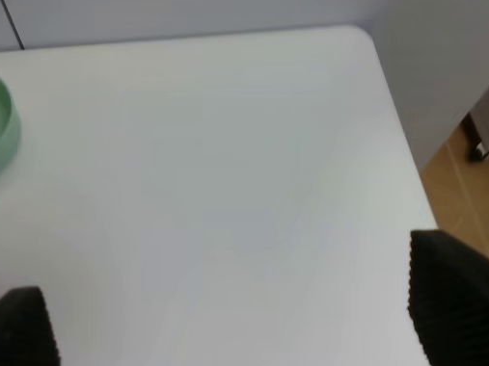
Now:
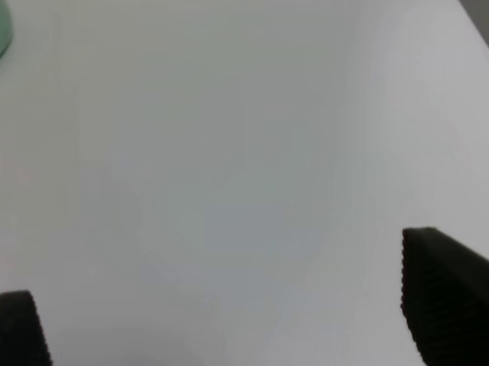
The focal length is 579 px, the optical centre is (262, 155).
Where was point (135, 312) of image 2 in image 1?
out of view
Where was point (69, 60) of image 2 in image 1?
[73, 191]
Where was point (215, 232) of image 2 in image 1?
out of view
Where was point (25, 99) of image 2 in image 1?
[30, 231]
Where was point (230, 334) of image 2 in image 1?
out of view
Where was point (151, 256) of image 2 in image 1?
out of view
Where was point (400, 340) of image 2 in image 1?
out of view
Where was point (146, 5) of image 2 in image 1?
[146, 137]
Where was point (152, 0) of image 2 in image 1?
[152, 132]
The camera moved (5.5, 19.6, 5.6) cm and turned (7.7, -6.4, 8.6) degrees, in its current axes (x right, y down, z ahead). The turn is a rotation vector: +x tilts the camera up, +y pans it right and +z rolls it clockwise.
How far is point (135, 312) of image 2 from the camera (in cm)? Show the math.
In image 1: out of view, so can't triangulate
Depth ≈ 31.8 cm
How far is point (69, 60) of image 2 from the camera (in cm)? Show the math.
In image 1: (73, 191)
Lens distortion: small
With the camera's turn undone = (73, 191) rotated by (-7.7, 6.4, -8.6) degrees = (152, 291)
Parallax in y = 291 − 60 = 231 px
Pixels from centre = 291 − 155 = 136 px
Depth = (focal length × move down − pixels from centre × move ahead) ÷ parallax = (579 × 19.6 − 136 × 5.6) ÷ 231 = (11348.4 − 761.6) ÷ 231 = 10586.8 ÷ 231 = 45.8 cm
